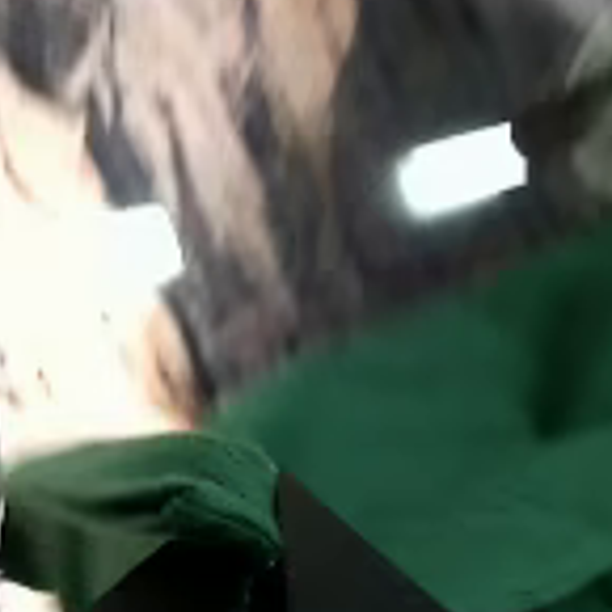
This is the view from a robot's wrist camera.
**Distance of pixel (132, 187) from the lens?**
0.614 m

**What is the true 3D distance from pixel (132, 187) to pixel (441, 141)?**
0.260 m

**Judging by depth only, is pixel (14, 82) nearer to the viewer than pixel (441, 141)?**
yes

**Estimate how far from the lens pixel (441, 111) is.**
0.775 m

